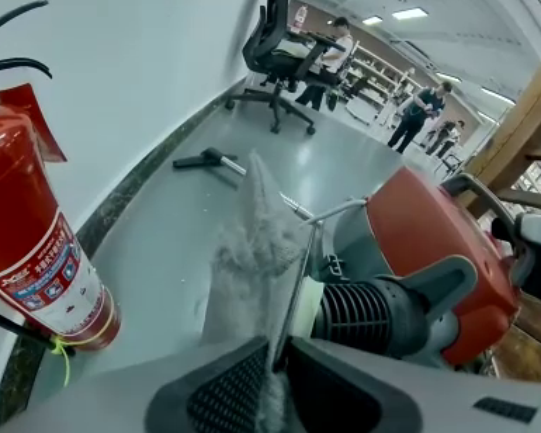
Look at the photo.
est. distance the black ribbed hose connector near (382, 312) to pixel (408, 255):
3.0 in
the black ribbed hose connector near (382, 312) distance from lens:
4.2 in
pixel (366, 182) depth:
53.7 in
depth to pixel (197, 283):
18.4 in
viewer distance to pixel (162, 142):
26.8 in
depth gap pixel (177, 340) vs pixel (406, 260):
8.2 in
